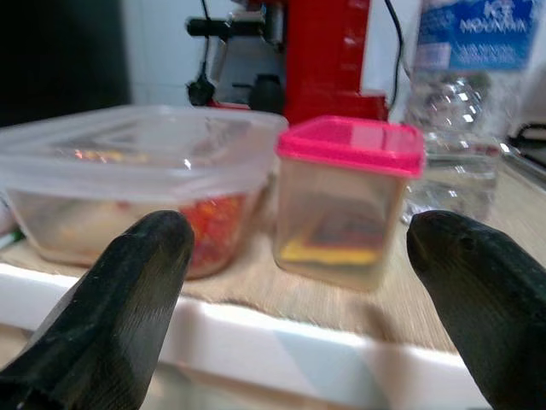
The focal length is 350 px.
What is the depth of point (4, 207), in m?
0.182
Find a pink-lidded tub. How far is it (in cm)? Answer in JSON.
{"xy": [349, 201], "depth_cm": 15.1}
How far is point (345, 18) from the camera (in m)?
0.425
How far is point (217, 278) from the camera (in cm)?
17.1
